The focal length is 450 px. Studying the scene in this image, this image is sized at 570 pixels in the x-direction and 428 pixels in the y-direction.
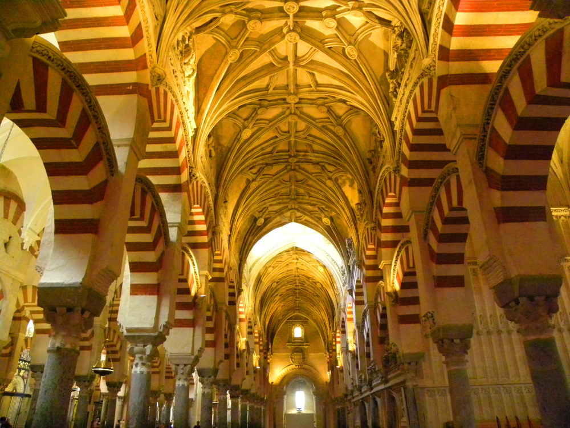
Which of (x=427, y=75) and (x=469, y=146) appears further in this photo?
(x=427, y=75)

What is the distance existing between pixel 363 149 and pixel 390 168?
3.52m

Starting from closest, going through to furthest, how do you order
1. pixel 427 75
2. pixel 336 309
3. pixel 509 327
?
pixel 427 75, pixel 509 327, pixel 336 309

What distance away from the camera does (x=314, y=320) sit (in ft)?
112

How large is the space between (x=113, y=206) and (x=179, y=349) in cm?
449

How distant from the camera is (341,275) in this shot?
20.0 m

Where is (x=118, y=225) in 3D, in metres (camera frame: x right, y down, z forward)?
(-1.93, 0.14, 5.17)

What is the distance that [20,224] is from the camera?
34.9ft

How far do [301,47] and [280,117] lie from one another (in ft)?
8.76

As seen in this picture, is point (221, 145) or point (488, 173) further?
point (221, 145)

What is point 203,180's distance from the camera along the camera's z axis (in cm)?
1012

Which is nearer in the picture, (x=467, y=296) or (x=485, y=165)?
(x=485, y=165)

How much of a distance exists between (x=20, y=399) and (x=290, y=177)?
40.8 feet

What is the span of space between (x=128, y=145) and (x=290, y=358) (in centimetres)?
3058

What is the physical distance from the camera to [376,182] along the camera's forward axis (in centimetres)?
1117

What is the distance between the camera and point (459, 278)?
6781mm

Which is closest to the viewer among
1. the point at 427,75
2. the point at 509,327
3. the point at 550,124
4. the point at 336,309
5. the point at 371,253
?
the point at 550,124

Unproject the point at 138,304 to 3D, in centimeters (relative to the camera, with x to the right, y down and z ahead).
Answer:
(-221, 136, 669)

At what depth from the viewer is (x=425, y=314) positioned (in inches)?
261

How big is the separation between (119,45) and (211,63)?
370cm

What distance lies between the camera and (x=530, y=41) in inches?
168

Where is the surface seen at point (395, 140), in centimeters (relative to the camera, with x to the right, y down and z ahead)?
(226, -151, 913)

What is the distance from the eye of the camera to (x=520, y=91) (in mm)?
4562
